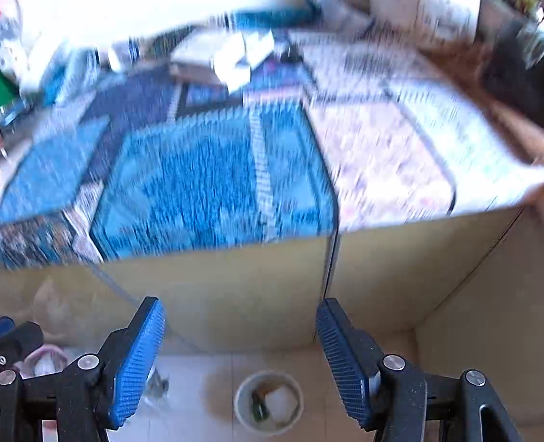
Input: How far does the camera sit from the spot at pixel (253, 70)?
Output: 44.1 centimeters
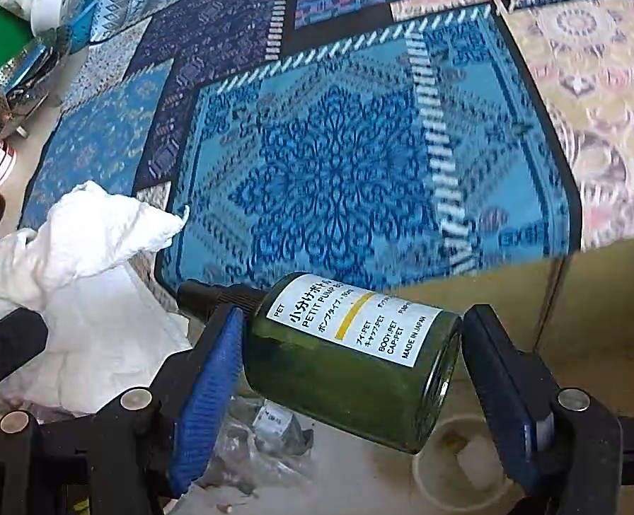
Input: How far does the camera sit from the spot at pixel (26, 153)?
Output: 46.6 centimeters
